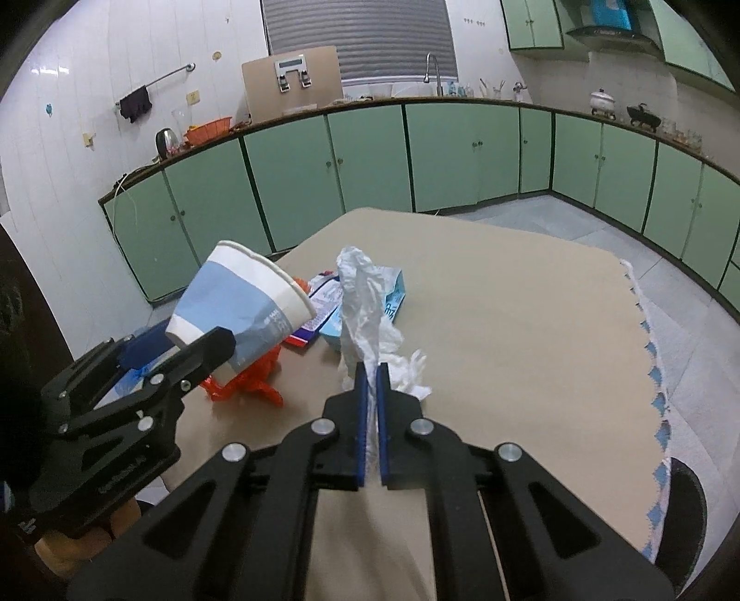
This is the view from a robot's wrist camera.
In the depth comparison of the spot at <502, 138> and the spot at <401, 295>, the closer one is the spot at <401, 295>.
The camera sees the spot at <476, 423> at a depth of 20.2 centimetres.
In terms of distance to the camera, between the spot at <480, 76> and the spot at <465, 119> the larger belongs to the spot at <480, 76>.
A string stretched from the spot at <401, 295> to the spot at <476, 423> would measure 17.0 centimetres.
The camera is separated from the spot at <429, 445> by 7.1 centimetres.
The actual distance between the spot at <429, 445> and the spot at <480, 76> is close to 266.7 centimetres.
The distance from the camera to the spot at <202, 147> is 104.8 centimetres.
